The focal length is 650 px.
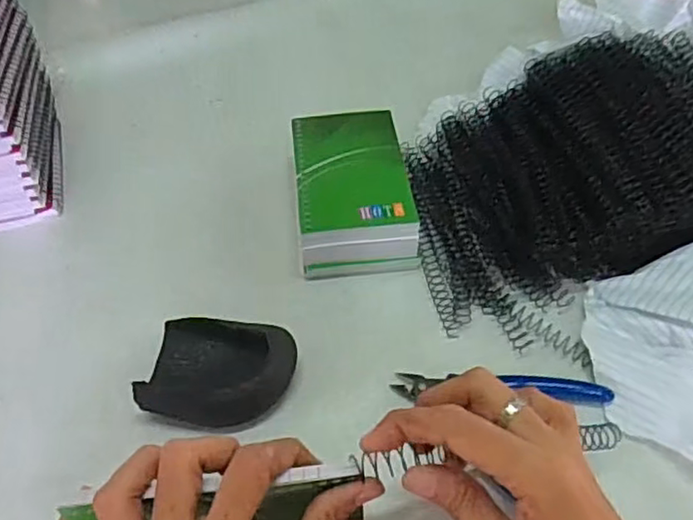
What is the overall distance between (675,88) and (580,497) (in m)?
0.337

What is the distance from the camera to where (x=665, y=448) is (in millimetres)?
358

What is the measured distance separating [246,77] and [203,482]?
42.3 centimetres

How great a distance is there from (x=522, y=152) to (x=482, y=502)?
0.271 m

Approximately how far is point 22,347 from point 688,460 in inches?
16.12

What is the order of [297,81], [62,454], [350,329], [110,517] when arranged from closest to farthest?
1. [110,517]
2. [62,454]
3. [350,329]
4. [297,81]

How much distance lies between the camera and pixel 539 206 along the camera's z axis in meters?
0.439

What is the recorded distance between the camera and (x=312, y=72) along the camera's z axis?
24.25 inches

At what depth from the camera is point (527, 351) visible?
1.333 ft

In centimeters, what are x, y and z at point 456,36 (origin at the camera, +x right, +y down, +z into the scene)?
(11.0, -22.2, 64.7)

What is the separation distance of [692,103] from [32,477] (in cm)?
48.9

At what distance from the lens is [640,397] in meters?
0.381

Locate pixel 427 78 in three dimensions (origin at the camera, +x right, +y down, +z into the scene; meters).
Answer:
(0.075, -0.168, 0.600)

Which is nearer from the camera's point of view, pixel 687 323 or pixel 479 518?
pixel 479 518

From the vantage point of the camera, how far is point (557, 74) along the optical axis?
478mm

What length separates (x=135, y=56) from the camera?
62.3 centimetres

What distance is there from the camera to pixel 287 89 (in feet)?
1.962

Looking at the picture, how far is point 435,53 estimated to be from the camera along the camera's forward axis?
62.9 centimetres

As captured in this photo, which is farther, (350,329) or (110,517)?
(350,329)

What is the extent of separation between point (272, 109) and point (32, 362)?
28.9cm

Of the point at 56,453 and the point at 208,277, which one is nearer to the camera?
the point at 56,453

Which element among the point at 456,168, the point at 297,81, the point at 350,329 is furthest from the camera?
the point at 297,81

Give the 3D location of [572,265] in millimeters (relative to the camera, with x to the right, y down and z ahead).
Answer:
(146, 3, 419)
